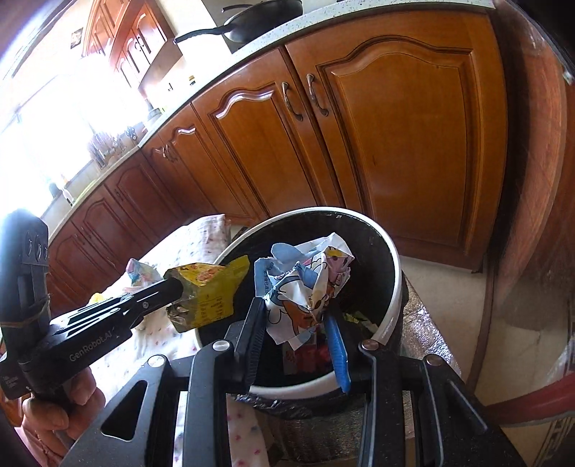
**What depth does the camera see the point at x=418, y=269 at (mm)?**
659 mm

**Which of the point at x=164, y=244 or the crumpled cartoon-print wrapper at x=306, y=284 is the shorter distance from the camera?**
The crumpled cartoon-print wrapper at x=306, y=284

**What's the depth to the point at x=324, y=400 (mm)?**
135 mm

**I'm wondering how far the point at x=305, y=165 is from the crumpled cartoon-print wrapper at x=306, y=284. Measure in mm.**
576 mm

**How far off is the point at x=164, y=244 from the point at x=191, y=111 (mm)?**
571 mm

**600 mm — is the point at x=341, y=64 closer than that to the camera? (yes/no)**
Yes

